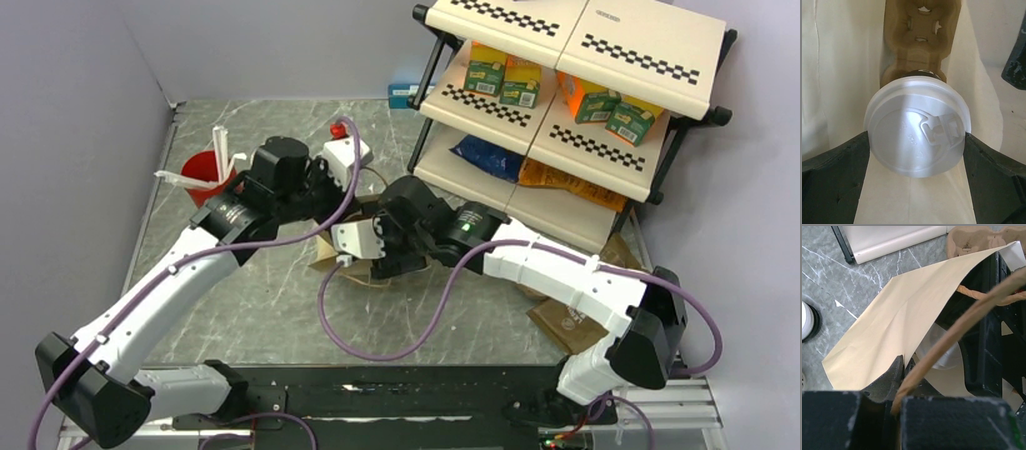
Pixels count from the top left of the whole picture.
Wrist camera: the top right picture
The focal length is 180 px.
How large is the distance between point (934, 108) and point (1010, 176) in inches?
2.95

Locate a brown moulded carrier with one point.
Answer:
(919, 28)

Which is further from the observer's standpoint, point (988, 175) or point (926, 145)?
point (926, 145)

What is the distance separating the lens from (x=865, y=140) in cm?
13.1

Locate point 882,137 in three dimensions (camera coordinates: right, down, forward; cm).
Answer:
(-2.4, 1.9, 14.1)

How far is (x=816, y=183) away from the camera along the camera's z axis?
0.074 m

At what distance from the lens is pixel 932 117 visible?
133mm

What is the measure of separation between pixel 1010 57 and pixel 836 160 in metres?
0.095

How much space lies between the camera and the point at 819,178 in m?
0.076

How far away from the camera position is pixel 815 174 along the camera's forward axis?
0.073 metres

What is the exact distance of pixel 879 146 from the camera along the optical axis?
0.470 ft

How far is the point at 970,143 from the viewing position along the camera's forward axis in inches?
4.66

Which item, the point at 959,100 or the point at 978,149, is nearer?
the point at 978,149

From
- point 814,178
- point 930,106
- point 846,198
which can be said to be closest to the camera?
point 814,178

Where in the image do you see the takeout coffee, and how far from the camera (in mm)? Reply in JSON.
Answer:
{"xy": [910, 126], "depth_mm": 136}

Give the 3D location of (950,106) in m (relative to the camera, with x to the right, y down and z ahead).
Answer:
(0.026, -0.004, 0.130)

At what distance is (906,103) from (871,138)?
3.9 cm

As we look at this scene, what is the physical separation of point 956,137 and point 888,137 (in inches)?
2.00

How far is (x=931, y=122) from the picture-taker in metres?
0.134
